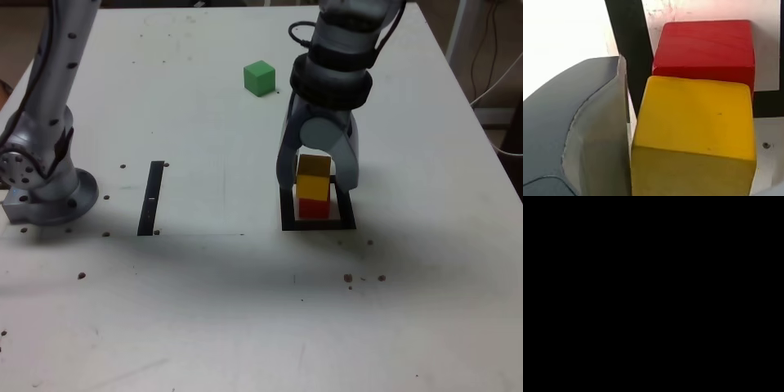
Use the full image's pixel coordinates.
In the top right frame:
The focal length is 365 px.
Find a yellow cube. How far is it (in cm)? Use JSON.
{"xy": [694, 141], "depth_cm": 11.9}
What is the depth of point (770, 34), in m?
0.169
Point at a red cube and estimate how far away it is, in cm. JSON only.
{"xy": [705, 51], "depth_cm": 14.9}
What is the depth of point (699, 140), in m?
0.119
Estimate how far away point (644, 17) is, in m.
0.177
